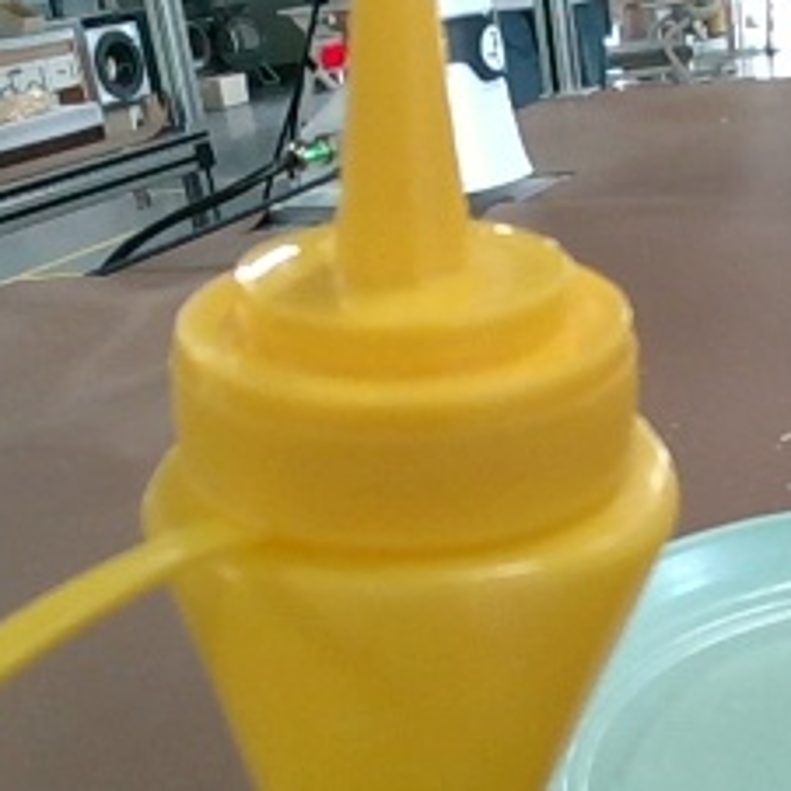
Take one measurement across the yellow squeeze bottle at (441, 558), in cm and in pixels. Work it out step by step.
Actual span ≈ 4.0 cm
Edges: (192, 637), (673, 486)
Apparent span = sqrt((673 - 192)^2 + (637 - 486)^2) = 504 px
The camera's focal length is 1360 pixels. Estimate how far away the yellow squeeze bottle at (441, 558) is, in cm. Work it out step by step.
Distance = focal length * actual span / apparent span = 1360 * 4.0 / 504 = 10.8 cm
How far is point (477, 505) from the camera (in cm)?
10.1
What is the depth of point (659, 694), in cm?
36.6
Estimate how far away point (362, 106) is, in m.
0.100
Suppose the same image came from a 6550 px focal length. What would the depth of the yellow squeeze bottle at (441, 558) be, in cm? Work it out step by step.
Distance = focal length * actual span / apparent span = 6550 * 4.0 / 504 = 52.0 cm
